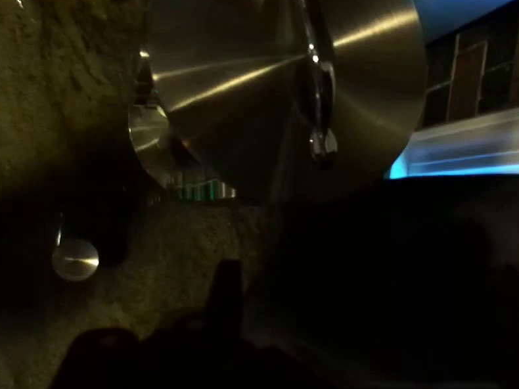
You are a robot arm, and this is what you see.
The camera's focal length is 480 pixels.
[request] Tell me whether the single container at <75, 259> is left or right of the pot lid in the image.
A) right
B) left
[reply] B
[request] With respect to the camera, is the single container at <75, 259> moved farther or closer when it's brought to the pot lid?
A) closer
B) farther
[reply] A
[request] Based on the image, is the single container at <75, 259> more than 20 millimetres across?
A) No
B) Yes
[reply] B
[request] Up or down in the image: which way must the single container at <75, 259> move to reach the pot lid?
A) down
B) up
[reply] B
